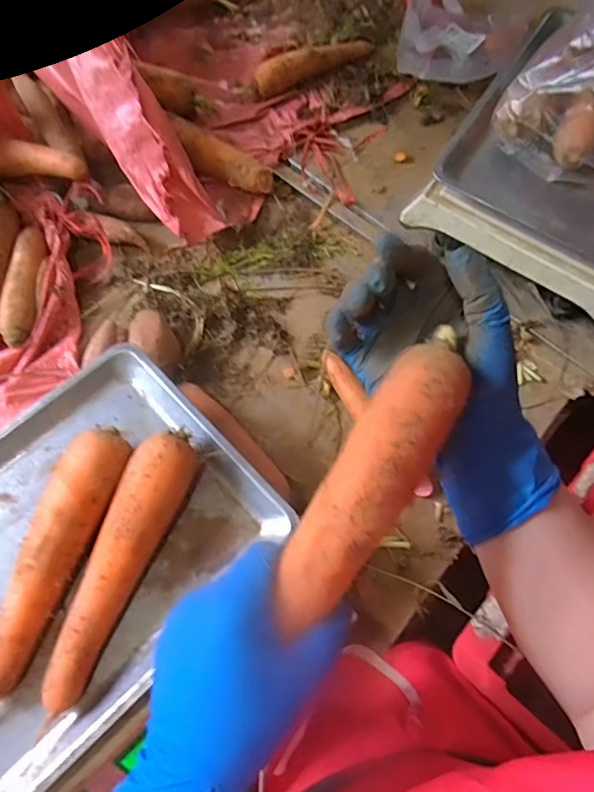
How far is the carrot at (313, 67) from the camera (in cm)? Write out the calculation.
Endpoints: (256, 90), (369, 42)
Actual size ~ 16.9 cm
Size in the image = sqrt((369 - 256)**2 + (90 - 42)**2) = 123 px
Focal length ~ 510 px
Depth = focal length * actual size / size in the image = 510 * 16.9 / 123 = 70.1 cm
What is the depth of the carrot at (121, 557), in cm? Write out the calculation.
Endpoints: (182, 433), (44, 708)
Actual size ~ 23.7 cm
Size in the image = sqrt((182 - 44)**2 + (708 - 433)**2) = 308 px
Depth = focal length * actual size / size in the image = 510 * 23.7 / 308 = 39.2 cm
